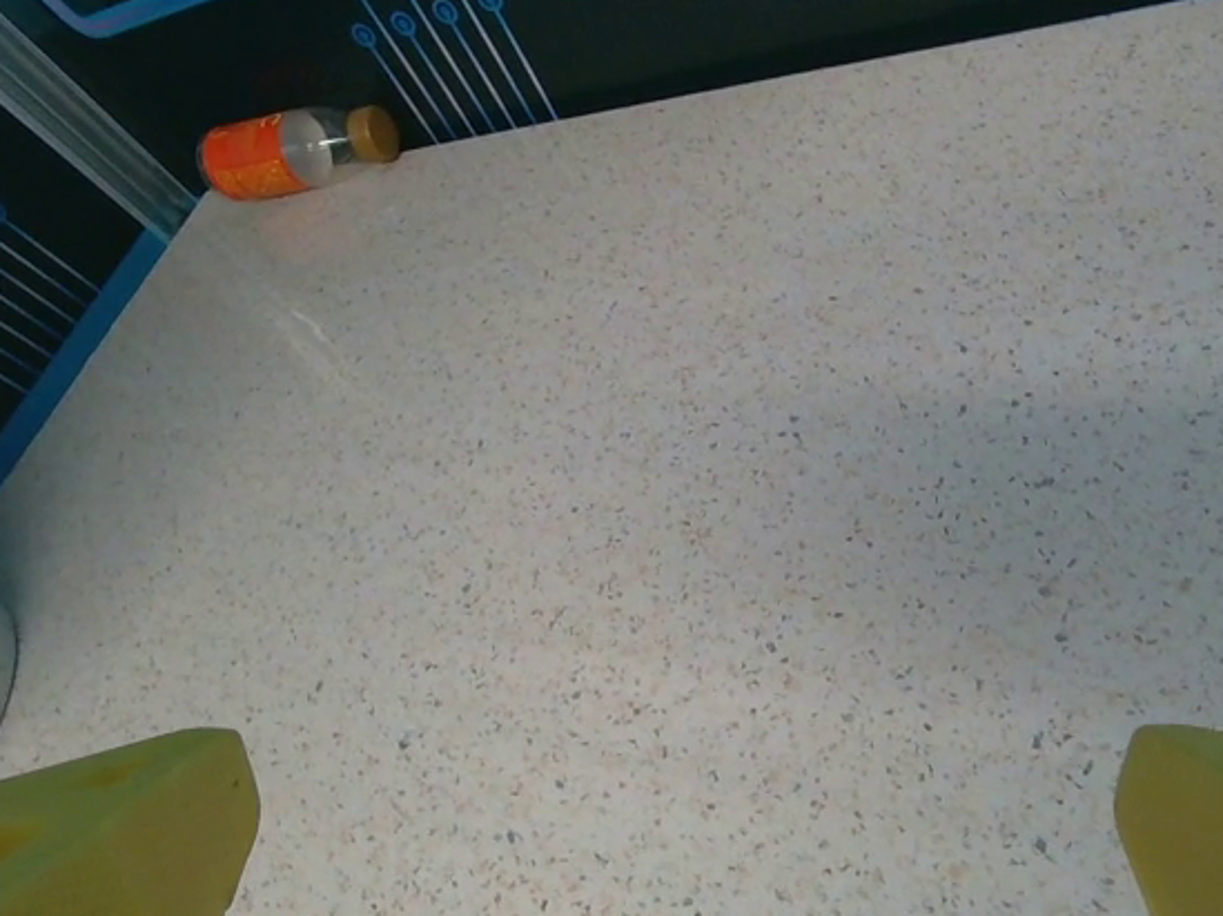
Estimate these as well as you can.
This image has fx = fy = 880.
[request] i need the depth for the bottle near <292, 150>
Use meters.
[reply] 0.652
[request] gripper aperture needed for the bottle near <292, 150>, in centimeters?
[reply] 5.6
